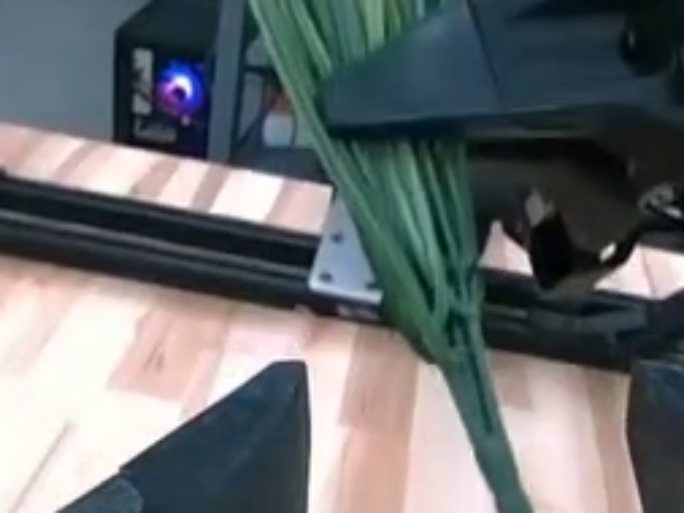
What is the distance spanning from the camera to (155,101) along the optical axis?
2.130 meters

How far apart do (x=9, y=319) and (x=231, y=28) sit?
1.557 metres

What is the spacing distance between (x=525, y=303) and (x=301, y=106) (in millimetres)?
453

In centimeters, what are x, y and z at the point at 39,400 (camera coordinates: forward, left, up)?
(48.6, 16.5, -7.9)

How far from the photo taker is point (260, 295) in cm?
59.4

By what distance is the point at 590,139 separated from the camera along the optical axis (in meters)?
0.183

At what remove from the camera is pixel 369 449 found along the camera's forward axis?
49.0 cm

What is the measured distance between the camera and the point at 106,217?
637 mm

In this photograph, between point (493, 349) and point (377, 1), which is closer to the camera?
point (377, 1)

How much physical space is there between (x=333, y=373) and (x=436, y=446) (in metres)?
0.082

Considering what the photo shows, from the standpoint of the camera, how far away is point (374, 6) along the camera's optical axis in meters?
0.185

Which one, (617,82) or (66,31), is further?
(66,31)

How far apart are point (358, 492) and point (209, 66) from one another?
172.7cm

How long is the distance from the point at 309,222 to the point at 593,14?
0.517m

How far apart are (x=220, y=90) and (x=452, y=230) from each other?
1943mm

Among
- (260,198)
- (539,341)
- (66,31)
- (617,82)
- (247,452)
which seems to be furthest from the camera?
(66,31)

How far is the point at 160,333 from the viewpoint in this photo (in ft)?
1.815

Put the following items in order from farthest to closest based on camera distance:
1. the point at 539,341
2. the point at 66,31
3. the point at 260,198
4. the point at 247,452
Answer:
the point at 66,31 → the point at 260,198 → the point at 539,341 → the point at 247,452

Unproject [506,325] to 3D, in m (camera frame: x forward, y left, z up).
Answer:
(0.585, -0.111, -0.046)

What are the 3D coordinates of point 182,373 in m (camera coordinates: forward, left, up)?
(0.523, 0.093, -0.069)

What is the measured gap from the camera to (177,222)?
2.100 feet

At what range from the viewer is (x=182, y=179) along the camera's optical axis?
724 mm
